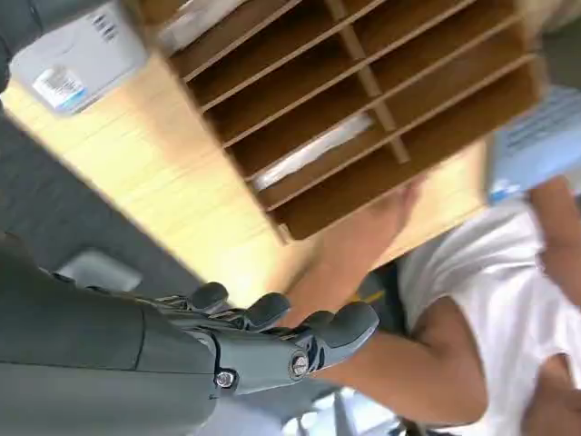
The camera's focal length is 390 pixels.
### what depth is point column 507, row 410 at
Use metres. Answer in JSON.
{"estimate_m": 0.640}

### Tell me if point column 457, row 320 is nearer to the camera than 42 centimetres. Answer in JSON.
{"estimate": false}

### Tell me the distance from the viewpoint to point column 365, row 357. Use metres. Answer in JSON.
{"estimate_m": 0.589}

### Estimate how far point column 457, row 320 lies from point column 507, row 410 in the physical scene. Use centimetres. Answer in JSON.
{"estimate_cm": 14.9}

